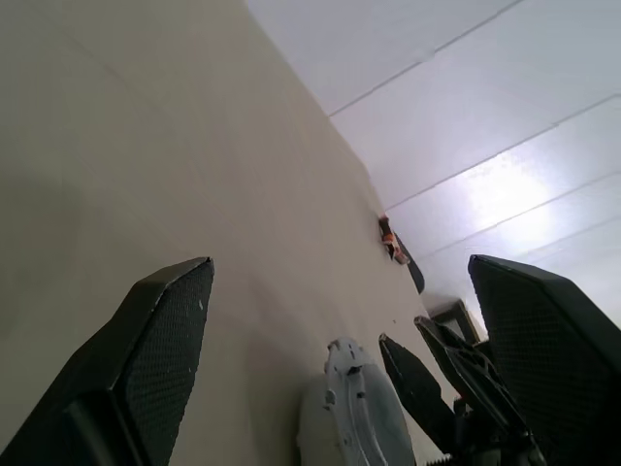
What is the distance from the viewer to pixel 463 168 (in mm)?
913

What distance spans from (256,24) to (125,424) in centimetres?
61.1

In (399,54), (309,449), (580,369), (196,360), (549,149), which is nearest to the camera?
(580,369)

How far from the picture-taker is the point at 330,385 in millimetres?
192

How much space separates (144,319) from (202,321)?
0.03m

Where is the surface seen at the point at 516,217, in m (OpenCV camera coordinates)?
(0.617, -0.050, 1.126)

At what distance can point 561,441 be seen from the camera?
67mm

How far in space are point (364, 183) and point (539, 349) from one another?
0.70 metres

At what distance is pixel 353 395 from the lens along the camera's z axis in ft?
0.62

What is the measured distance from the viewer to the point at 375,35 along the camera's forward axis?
2.033 ft

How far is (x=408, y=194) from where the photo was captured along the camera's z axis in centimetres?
95.2

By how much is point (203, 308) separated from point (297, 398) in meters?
0.14

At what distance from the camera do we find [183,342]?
0.08m

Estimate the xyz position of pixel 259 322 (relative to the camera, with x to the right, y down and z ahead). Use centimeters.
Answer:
(-2.9, 5.0, 21.4)

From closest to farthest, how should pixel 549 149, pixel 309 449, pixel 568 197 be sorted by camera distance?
1. pixel 309 449
2. pixel 549 149
3. pixel 568 197

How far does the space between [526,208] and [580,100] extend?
35.6 centimetres

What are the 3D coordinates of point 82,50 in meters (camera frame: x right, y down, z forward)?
(-0.112, -0.090, 0.184)

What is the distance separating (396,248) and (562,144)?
57.5cm

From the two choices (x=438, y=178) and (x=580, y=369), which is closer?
(x=580, y=369)

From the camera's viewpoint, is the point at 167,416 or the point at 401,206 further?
the point at 401,206

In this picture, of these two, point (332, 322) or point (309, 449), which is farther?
point (332, 322)

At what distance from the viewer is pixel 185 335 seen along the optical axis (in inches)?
3.25

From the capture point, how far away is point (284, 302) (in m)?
0.25
